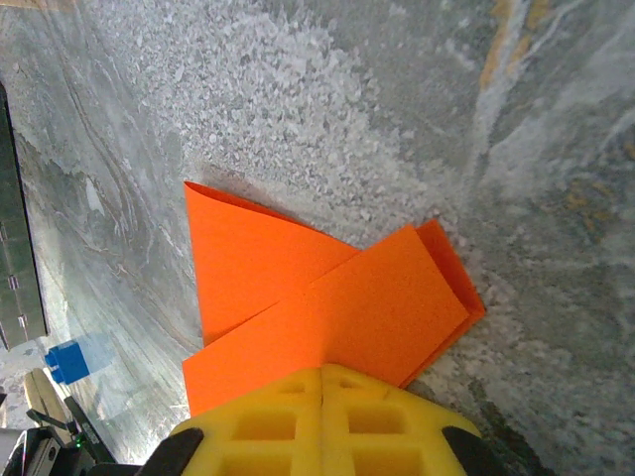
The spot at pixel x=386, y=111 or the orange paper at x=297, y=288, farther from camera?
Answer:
The orange paper at x=297, y=288
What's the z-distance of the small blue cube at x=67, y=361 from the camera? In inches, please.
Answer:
13.4 inches
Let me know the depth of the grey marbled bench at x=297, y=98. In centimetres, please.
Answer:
7.5 centimetres
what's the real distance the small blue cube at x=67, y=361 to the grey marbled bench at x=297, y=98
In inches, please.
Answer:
14.6 inches
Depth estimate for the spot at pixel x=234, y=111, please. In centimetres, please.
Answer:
9.1 centimetres
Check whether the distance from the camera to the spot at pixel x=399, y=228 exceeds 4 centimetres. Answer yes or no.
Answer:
Yes
